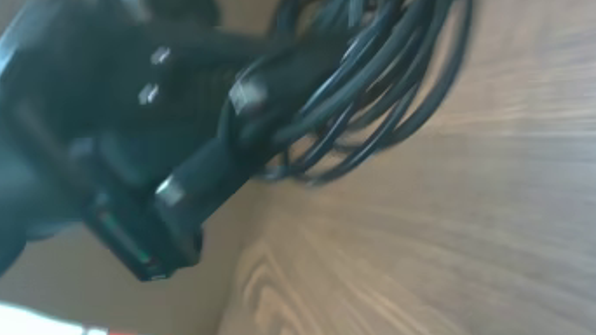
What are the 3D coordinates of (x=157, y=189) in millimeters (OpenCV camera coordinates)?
(-46, 7, 184)

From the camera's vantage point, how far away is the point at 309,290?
60.4 centimetres

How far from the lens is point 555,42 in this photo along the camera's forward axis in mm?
331

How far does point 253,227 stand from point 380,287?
1.642 ft

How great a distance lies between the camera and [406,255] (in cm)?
42.4

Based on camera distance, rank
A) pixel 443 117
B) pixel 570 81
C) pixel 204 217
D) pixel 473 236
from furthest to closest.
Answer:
pixel 443 117
pixel 473 236
pixel 570 81
pixel 204 217

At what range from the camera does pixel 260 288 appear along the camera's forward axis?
789mm

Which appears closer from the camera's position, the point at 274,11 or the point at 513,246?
the point at 513,246

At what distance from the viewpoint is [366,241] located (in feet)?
1.636

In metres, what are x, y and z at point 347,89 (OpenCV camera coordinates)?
(0.015, -0.023, 0.167)

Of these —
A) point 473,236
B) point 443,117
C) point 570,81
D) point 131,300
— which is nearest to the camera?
point 570,81

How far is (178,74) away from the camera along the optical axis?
191 mm

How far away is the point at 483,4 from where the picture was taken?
42.3 cm

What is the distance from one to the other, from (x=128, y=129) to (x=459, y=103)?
0.984 feet

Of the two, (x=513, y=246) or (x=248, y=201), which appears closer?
(x=513, y=246)

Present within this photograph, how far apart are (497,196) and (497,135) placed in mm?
42

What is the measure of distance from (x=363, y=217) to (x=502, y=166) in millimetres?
194

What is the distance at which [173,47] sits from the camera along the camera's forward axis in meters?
0.195

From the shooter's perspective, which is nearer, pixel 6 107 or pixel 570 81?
pixel 6 107

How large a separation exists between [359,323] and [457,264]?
0.137 m

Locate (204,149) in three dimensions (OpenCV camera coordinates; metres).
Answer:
(-0.030, -0.006, 0.181)

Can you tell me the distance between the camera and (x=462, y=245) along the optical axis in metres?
0.361

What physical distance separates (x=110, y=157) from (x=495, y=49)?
301mm
